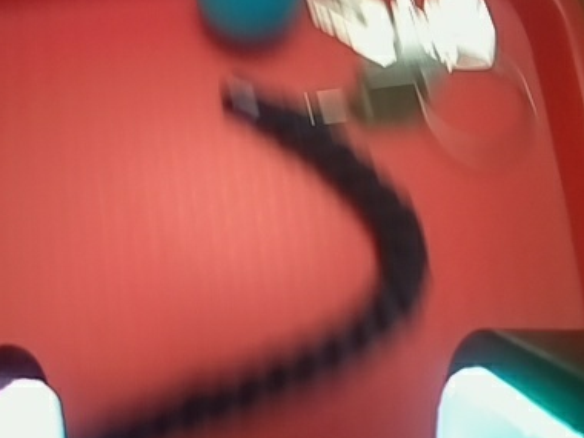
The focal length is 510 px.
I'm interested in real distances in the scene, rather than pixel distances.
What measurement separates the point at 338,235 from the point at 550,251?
0.288 ft

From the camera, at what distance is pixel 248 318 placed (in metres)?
0.193

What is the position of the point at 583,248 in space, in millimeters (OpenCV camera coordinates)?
(118, 12, 213)

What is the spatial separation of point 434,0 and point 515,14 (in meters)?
0.037

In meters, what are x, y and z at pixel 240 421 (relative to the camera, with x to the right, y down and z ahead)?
(-0.019, 0.075, 0.188)

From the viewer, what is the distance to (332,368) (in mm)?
195

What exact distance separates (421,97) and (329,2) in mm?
54

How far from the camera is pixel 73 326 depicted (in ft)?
0.601

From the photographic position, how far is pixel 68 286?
18.5 centimetres

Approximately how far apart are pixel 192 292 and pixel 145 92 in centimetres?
8.1

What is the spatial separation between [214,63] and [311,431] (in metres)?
0.147

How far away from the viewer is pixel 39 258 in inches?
7.25

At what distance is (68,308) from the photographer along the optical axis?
18.4cm

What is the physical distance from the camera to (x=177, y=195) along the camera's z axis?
0.194m

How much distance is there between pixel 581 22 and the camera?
20.8 cm

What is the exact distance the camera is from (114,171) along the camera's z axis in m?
0.191

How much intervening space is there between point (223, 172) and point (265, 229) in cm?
2.7

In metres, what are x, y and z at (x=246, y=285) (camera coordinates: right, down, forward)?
(-0.017, 0.025, 0.194)
